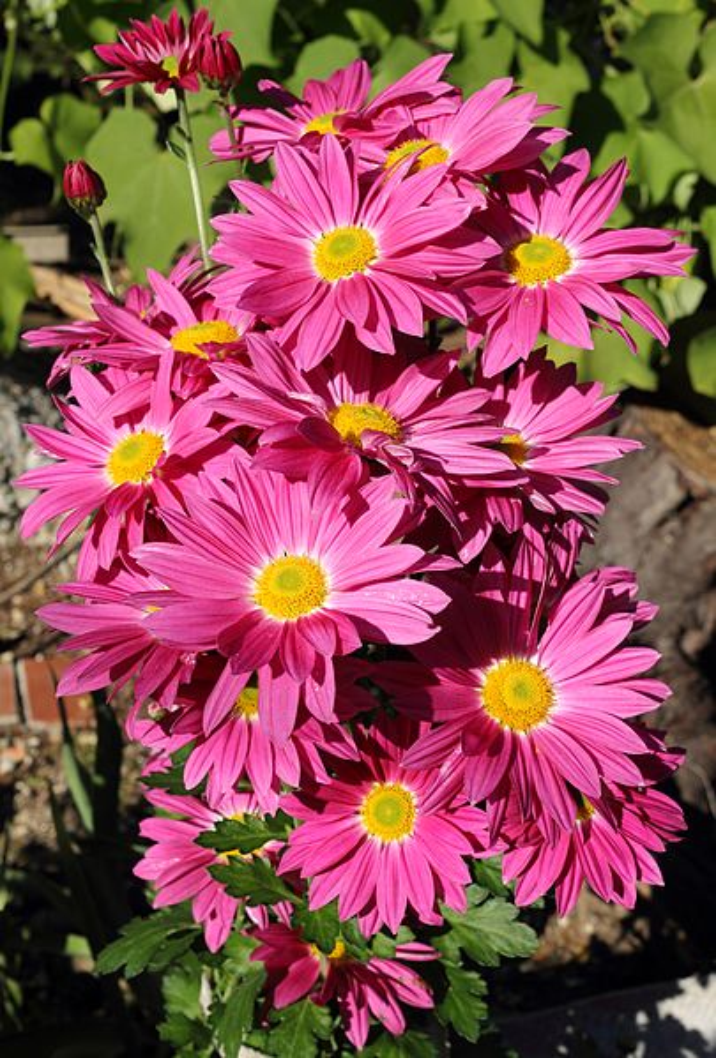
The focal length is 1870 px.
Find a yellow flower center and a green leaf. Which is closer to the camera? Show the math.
Yellow flower center: pixel (290, 587), depth ≈ 43.6 cm
Green leaf: pixel (149, 942), depth ≈ 55.8 cm
Comparison: 43.6 < 55.8
Closer to the camera: yellow flower center
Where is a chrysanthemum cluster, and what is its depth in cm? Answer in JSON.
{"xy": [366, 518], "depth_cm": 42.7}
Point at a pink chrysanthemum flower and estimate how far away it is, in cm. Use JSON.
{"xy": [289, 583], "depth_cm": 43.7}
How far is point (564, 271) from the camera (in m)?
0.471
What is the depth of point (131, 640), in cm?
44.4
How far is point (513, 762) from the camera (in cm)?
44.7
